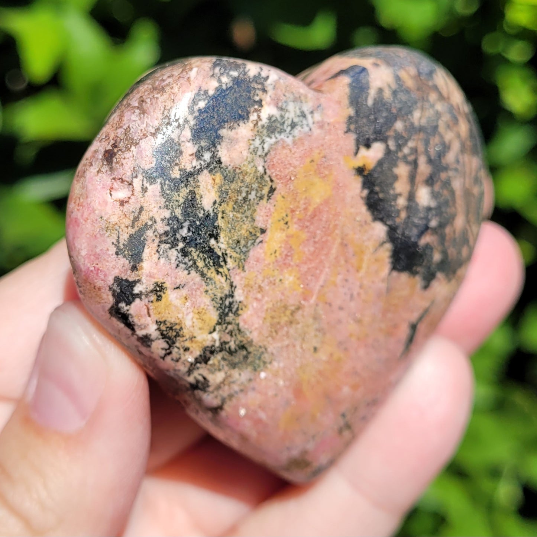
Operator: How far apart are the rhodonite heart at (280, 237) and pixel (163, 320) in real space, point to point?
Robot: 2.0 centimeters
Operator: Looking at this photo, what's the depth of the rhodonite heart?
Robot: 11.6 centimeters
Operator: Could you estimate how far pixel (163, 320) is from the camera?
Robot: 11.2 centimeters
Operator: Estimate, in the real 3D scene, the distance from pixel (438, 137) to pixel (155, 333).
Robot: 5.2 centimeters
Operator: What is the depth value of pixel (438, 137)?
Robot: 12.2 centimeters
Operator: closer to camera: pixel (155, 333) or pixel (1, 239)?
Robot: Pixel (155, 333)
